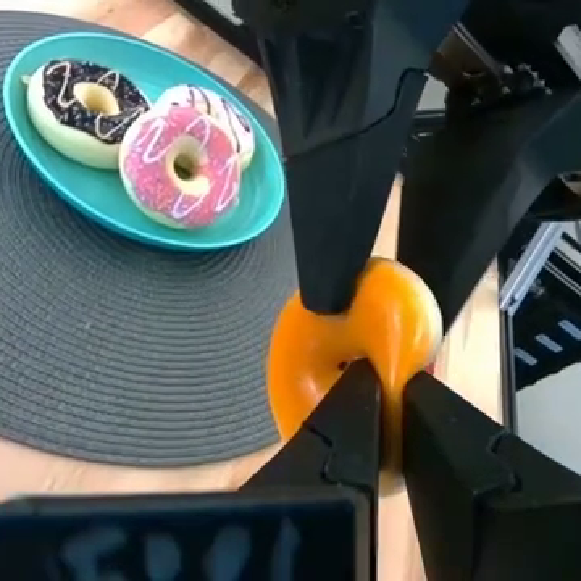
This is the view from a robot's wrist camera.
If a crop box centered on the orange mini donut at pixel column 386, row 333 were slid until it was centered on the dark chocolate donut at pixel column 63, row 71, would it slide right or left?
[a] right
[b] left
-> b
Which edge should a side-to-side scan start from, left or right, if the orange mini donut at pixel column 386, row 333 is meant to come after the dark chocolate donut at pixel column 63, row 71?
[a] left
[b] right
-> a
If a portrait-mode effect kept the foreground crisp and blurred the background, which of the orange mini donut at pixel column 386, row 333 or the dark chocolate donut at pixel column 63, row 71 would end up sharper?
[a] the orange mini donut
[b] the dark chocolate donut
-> a
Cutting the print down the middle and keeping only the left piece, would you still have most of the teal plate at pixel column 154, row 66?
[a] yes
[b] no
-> a
